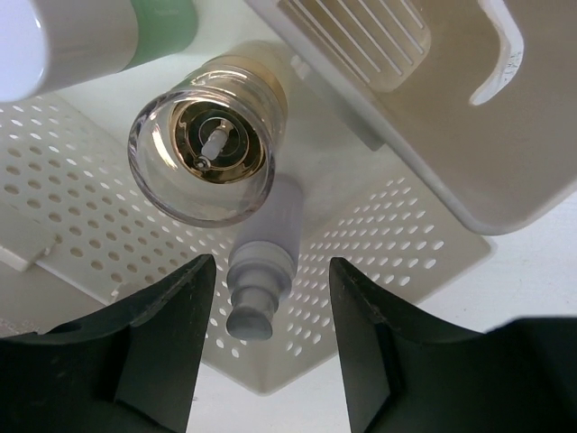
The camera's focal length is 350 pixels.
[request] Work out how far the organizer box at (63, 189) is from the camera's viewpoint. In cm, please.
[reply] Maybe 15.3 cm.
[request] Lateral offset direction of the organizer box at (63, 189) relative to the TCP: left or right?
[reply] My answer: left.
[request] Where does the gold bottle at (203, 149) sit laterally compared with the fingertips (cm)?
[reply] About 1.7 cm to the left.
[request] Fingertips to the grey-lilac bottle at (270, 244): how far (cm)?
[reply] About 0.8 cm from the grey-lilac bottle at (270, 244).
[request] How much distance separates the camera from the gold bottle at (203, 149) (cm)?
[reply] 9.5 cm from the camera.
